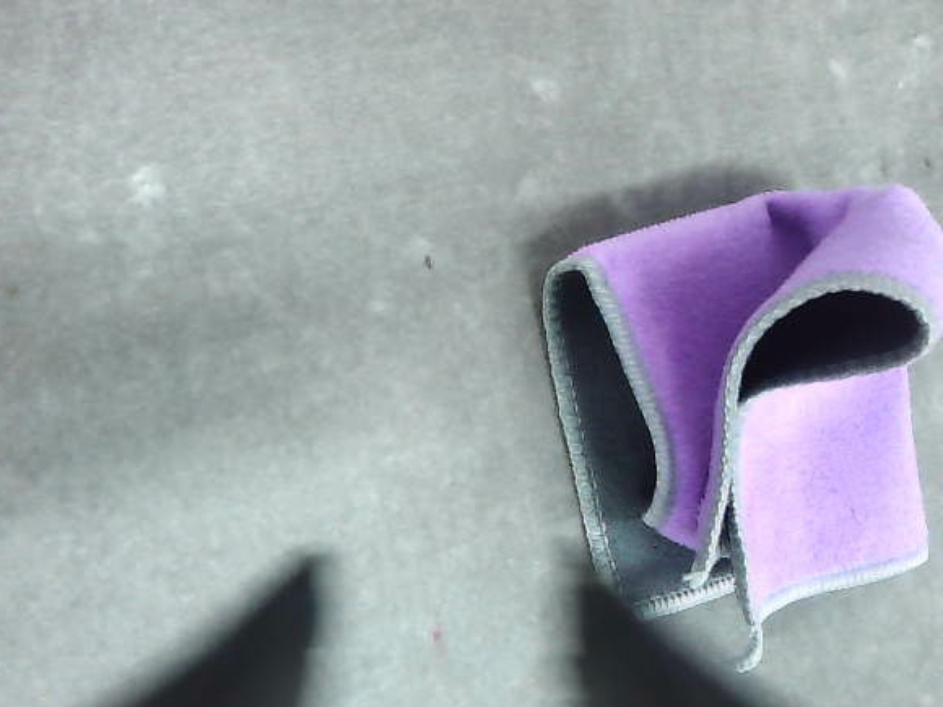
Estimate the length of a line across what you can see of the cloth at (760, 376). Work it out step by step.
Real size ≈ 13.8 cm
Edge pixels: (729, 205), (801, 596)
Size in the image = √((801 − 729)² + (596 − 205)²) = 398 px
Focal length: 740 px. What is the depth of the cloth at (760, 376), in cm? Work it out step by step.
Depth = focal length × real size ÷ size in the image = 740 × 13.8 ÷ 398 = 25.7 cm
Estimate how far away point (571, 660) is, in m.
0.10
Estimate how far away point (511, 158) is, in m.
0.24
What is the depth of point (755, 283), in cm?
22.9
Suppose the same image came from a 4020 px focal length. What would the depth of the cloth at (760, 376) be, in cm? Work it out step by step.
Depth = focal length × real size ÷ size in the image = 4020 × 13.8 ÷ 398 = 139.4 cm
